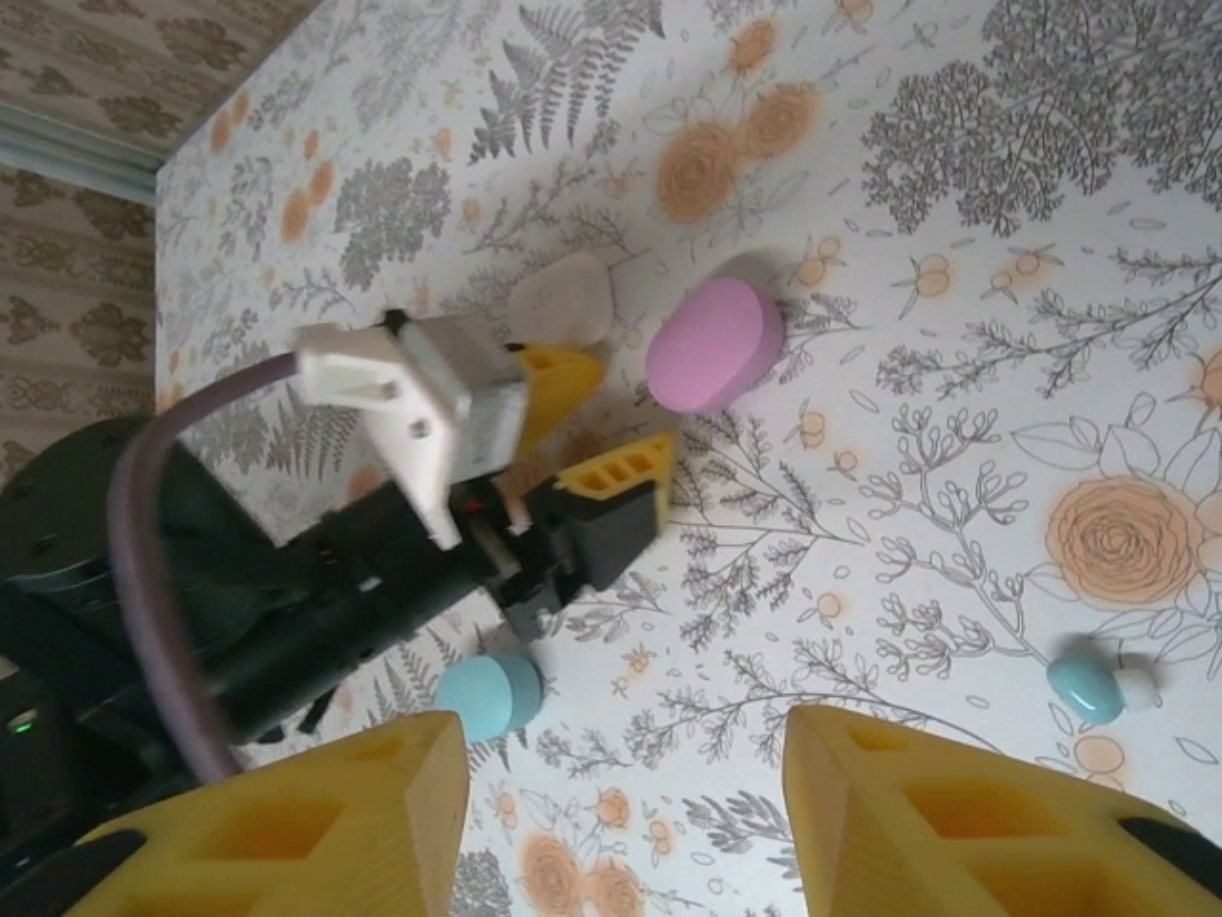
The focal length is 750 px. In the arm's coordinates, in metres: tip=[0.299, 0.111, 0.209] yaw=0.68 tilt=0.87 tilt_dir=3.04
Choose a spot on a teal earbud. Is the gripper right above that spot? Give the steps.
Teal earbud: at (1083, 684)
Going straight down, the gripper lands at: (1005, 620)
Offset right in the image ≈ 0.022 m
Offset up in the image ≈ -0.018 m
Image right, in the arm's axes = (cos(yaw), sin(yaw)) = (cos(0.68), sin(0.68)) = (0.778, 0.629)
Image up, in the arm's axes = (-sin(yaw), cos(yaw)) = (-0.629, 0.778)
Move = offset right · image right + offset up · image up = 0.022 · (0.778, 0.629) + (-0.018) · (-0.629, 0.778) = (0.028, 0.000) m
New position = tip + move = (0.299, 0.111) + (0.028, 0.000) = (0.327, 0.111) m
Distance to move = √(0.028² + 0.000²) = 0.028 m
Lined up (within 0.02 m)? 0.028 ≥ 0.02, so no
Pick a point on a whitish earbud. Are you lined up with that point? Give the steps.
Whitish earbud: at (1142, 684)
Going straight down, the gripper lands at: (1005, 620)
Offset right in the image ≈ 0.036 m
Offset up in the image ≈ -0.018 m
Image right, in the arm's axes = (cos(yaw), sin(yaw)) = (cos(0.68), sin(0.68)) = (0.778, 0.629)
Image up, in the arm's axes = (-sin(yaw), cos(yaw)) = (-0.629, 0.778)
Move = offset right · image right + offset up · image up = 0.036 · (0.778, 0.629) + (-0.018) · (-0.629, 0.778) = (0.039, 0.009) m
New position = tip + move = (0.299, 0.111) + (0.039, 0.009) = (0.338, 0.120) m
Distance to move = √(0.039² + 0.009²) = 0.040 m
Lined up (within 0.02 m)? 0.040 ≥ 0.02, so no
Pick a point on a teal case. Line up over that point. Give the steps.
Teal case: at (487, 692)
Going straight down, the gripper lands at: (1005, 620)
Offset right in the image ≈ -0.227 m
Offset up in the image ≈ -0.043 m
Image right, in the arm's axes = (cos(yaw), sin(yaw)) = (cos(0.68), sin(0.68)) = (0.778, 0.629)
Image up, in the arm's axes = (-sin(yaw), cos(yaw)) = (-0.629, 0.778)
Move = offset right · image right + offset up · image up = -0.227 · (0.778, 0.629) + (-0.043) · (-0.629, 0.778) = (-0.150, -0.176) m
New position = tip + move = (0.299, 0.111) + (-0.150, -0.176) = (0.149, -0.065) m
Distance to move = √((-0.150)² + (-0.176)²) = 0.231 m
Lined up before the move (within 0.02 m)? 0.231 ≥ 0.02, so no
